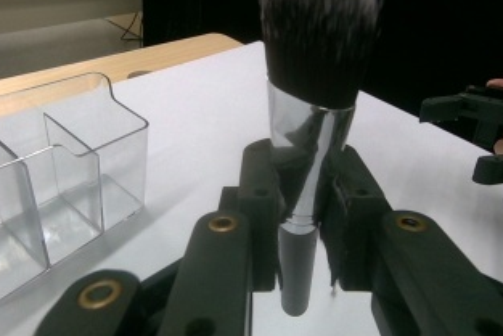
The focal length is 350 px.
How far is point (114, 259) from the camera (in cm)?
25.1
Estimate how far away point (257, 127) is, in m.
0.429
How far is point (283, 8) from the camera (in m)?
0.061
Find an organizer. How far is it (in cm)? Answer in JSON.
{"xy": [42, 214], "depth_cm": 20.5}
